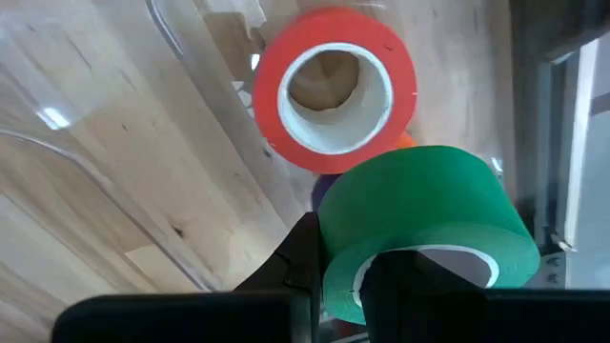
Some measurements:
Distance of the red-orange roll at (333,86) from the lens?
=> 157 millimeters
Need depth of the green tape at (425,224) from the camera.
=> 61 millimeters
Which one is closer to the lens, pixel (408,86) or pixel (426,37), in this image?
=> Pixel (408,86)
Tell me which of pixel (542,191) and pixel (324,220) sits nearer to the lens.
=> Pixel (324,220)
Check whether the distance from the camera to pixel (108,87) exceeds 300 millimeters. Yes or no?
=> No
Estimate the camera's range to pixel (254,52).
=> 150 millimeters
